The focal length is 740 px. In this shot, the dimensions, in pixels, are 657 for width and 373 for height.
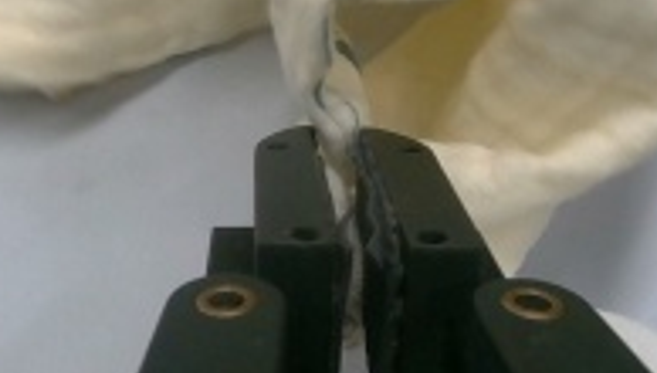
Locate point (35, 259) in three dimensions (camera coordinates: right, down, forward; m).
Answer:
(-0.057, 0.014, 0.138)

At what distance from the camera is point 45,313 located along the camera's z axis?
132 mm

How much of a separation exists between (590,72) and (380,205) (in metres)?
0.05

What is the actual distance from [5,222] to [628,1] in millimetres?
118

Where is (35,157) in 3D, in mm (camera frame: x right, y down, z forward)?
(-62, -6, 152)

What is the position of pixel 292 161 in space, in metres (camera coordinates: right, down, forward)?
(-0.005, -0.004, 0.105)

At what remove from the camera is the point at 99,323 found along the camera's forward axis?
5.19 inches

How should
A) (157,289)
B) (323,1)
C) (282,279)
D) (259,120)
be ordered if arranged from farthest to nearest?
(259,120)
(157,289)
(323,1)
(282,279)

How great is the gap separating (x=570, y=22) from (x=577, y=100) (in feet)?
0.04

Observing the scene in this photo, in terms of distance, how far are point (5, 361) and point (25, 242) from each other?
0.081 feet

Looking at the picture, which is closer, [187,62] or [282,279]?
[282,279]

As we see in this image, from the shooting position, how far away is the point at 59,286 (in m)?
0.14

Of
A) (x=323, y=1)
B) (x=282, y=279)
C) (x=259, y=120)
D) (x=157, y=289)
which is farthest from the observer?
(x=259, y=120)

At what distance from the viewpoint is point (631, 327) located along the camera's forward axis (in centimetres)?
13.9

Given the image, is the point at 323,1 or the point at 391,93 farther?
the point at 391,93

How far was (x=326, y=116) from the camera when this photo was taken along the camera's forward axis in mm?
114

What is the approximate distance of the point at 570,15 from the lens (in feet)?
0.39

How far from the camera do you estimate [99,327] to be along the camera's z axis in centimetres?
13.1

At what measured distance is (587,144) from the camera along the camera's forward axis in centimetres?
12.3

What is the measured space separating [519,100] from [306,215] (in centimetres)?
5.6

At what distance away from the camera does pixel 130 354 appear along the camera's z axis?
0.13 metres

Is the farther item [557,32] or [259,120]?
[259,120]
